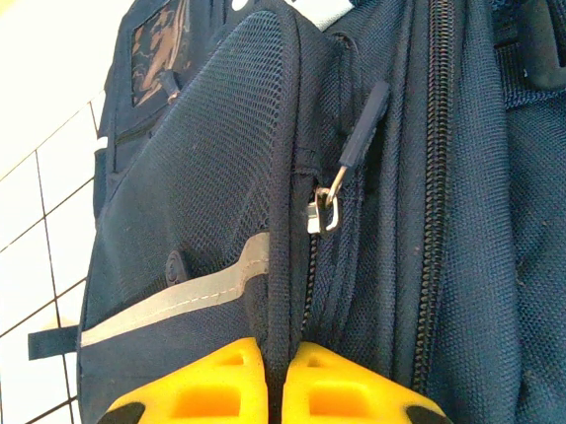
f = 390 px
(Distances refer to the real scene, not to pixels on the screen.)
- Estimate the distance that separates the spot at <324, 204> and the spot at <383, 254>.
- 0.7 inches
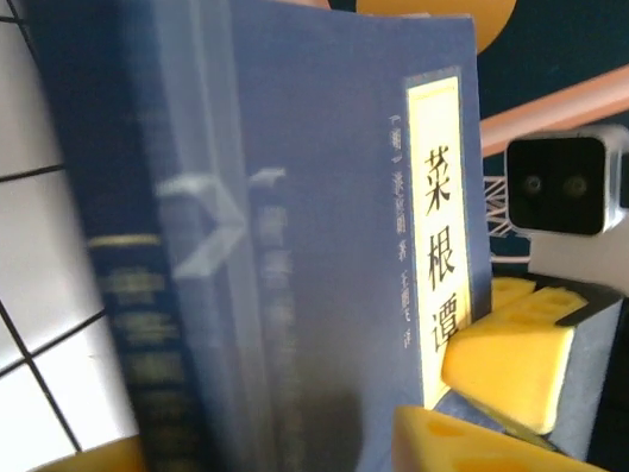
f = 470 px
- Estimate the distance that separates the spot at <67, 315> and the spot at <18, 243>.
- 2.0 inches
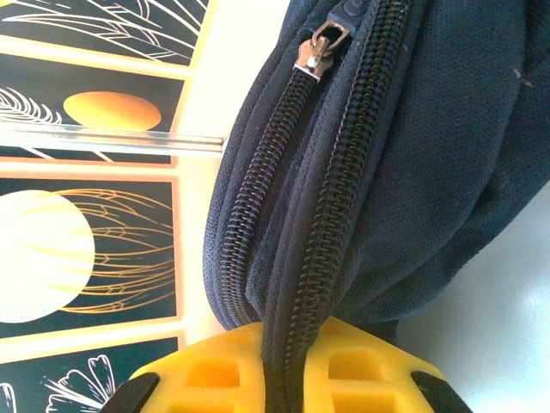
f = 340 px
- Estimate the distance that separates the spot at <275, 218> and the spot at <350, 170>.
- 0.9 inches
